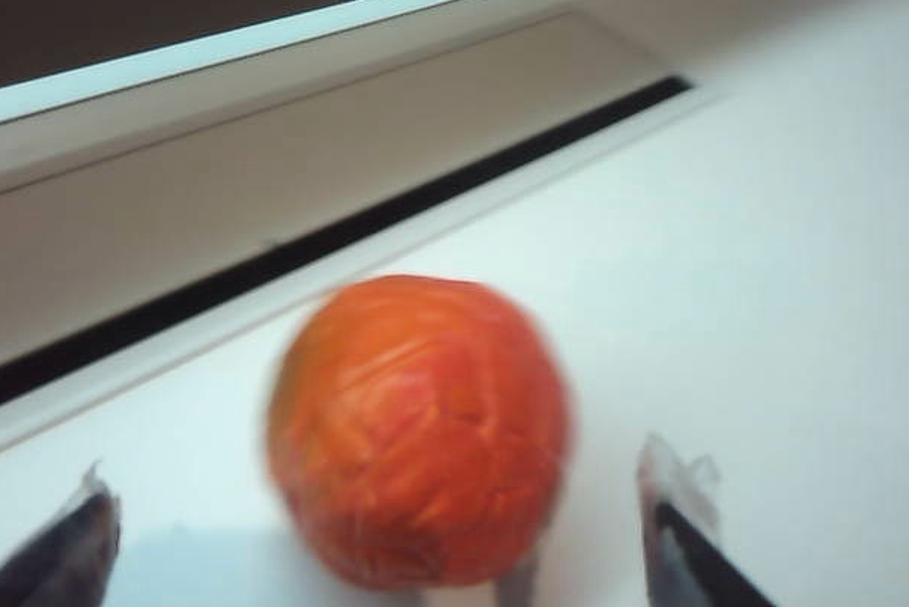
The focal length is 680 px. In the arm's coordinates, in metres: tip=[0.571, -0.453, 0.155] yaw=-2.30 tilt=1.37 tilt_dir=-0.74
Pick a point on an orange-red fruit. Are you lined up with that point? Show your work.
Orange-red fruit: at (438, 494)
Where the gripper would land if it went straight down: below the picture
Error right in the picture ≈ 0.011 m
Error up in the picture ≈ 0.019 m
Picture right, in the arm's axes = (cos(yaw), sin(yaw)) = (cos(-2.30), sin(-2.30)) = (-0.666, -0.746)
Picture up, in the arm's axes = (-sin(yaw), cos(yaw)) = (0.746, -0.666)
Move = error right × picture right + error up × picture up = 0.011 × (-0.666, -0.746) + 0.019 × (0.746, -0.666) = (0.007, -0.021) m
New position = tip + move = (0.571, -0.453) + (0.007, -0.021) = (0.578, -0.474) m
Distance to move = √(0.007² + (-0.021)²) = 0.022 m
Lined up (within 0.02 m)? 0.022 ≥ 0.02, so no
